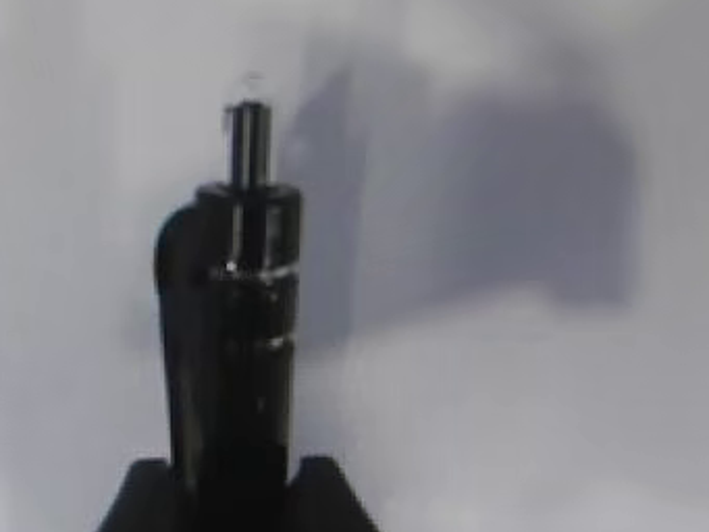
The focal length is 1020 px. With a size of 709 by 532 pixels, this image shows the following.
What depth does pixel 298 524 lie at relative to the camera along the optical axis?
98 mm

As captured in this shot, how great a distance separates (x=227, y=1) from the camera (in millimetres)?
126

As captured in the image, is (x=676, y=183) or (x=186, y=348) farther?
(x=676, y=183)

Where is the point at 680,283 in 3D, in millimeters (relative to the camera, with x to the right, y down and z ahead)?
(42, 2, 139)

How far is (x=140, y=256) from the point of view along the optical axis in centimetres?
13.2

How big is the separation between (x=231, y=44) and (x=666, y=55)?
2.11 inches

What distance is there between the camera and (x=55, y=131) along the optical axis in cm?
12.7

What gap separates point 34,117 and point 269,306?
44 millimetres

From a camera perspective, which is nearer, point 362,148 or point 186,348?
point 186,348

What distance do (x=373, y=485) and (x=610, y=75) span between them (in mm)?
62

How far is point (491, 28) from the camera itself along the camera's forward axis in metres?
0.129

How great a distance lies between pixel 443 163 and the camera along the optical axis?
0.132m

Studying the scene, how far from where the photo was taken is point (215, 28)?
12.6 centimetres

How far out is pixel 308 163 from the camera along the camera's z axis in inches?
5.14

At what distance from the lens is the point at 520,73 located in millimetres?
131

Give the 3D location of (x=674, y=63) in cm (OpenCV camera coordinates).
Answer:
(3.9, -2.5, 13.2)

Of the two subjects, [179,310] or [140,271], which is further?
[140,271]

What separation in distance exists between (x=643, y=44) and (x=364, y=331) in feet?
0.163

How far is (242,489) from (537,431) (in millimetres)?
48

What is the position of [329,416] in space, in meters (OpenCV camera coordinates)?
(-0.003, 0.020, 0.138)

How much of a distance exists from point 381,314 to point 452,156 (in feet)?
0.074
